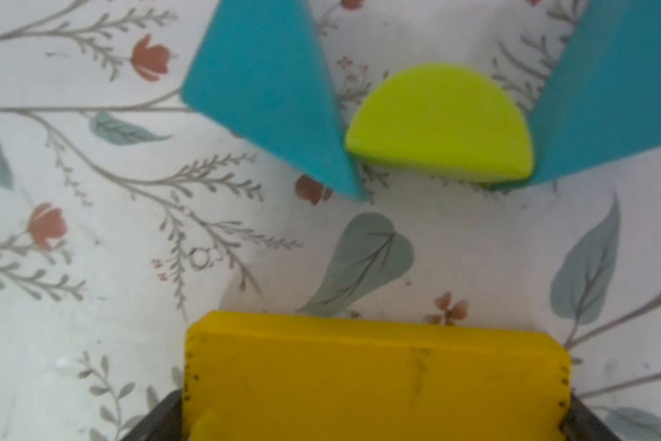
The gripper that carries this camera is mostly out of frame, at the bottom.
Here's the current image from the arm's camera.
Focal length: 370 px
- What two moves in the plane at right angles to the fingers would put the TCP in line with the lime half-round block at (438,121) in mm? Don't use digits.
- right twelve millimetres / up seventy millimetres
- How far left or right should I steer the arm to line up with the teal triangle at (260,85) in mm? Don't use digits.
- left twenty-two millimetres
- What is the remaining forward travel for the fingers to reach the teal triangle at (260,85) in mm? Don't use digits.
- eleven millimetres
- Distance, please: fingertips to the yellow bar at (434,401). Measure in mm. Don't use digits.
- twenty millimetres
